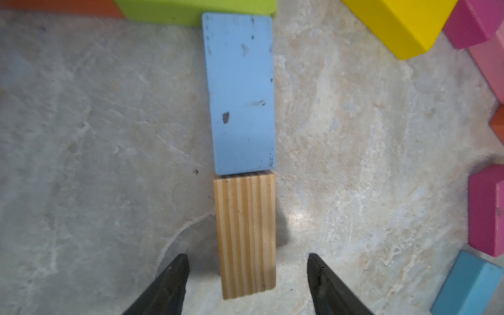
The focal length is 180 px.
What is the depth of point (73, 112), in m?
0.07
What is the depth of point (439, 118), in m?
0.12
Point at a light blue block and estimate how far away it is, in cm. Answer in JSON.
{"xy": [241, 92], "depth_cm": 7.3}
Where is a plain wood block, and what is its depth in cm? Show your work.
Location: (245, 234)
Endpoints: (243, 174), (252, 293)
Apparent size = √((252 - 243)² + (293 - 174)²) = 119 px
Physical size ≈ 6.0 cm
Distance = focal length · physical size / apparent size = 180 · 6.0 / 119 = 9.1 cm
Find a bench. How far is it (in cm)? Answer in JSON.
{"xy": [82, 136], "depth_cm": 7.6}
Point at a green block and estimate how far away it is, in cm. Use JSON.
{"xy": [196, 10], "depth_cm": 6.7}
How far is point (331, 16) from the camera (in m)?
0.09
